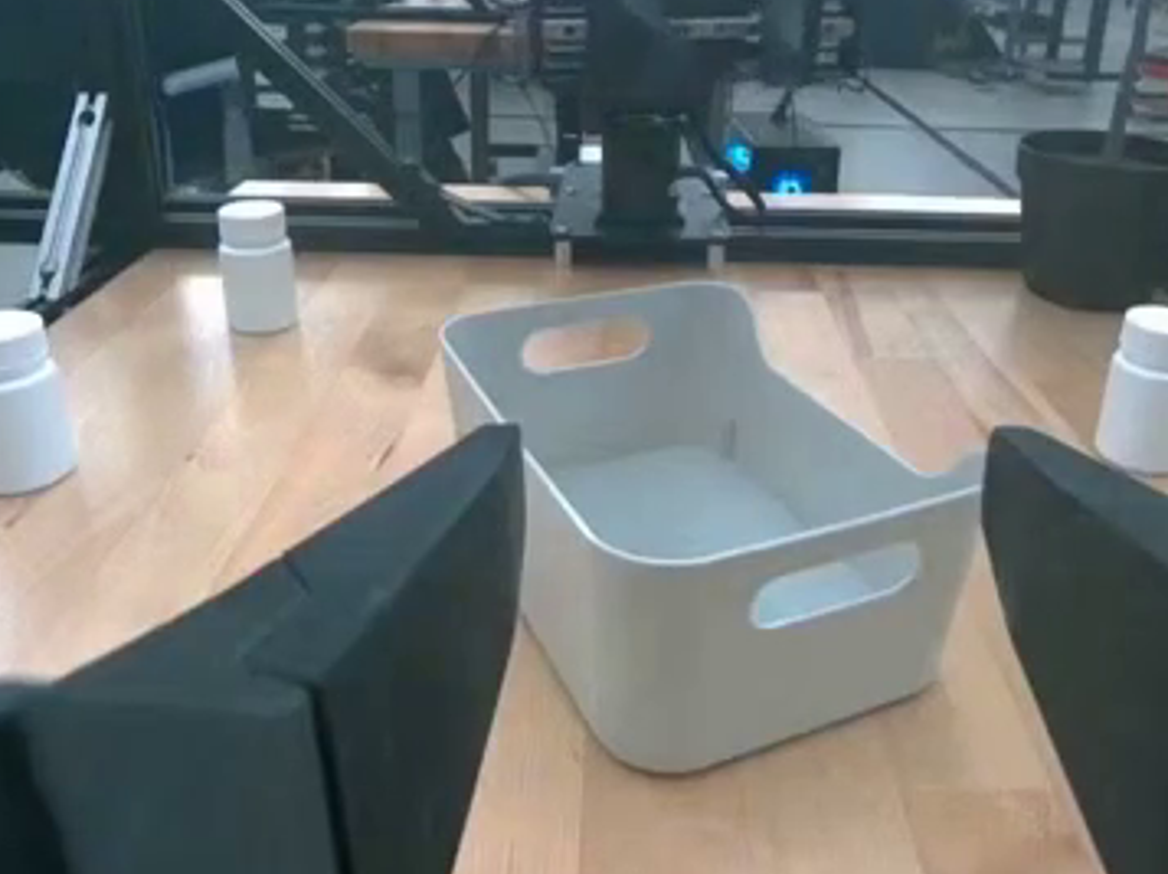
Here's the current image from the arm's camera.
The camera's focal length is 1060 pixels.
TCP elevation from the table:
0.186 m.
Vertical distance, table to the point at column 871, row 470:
0.052 m.
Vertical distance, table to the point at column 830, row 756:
0.000 m.
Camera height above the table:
0.244 m.
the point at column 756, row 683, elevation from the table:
0.027 m.
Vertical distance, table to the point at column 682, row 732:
0.016 m.
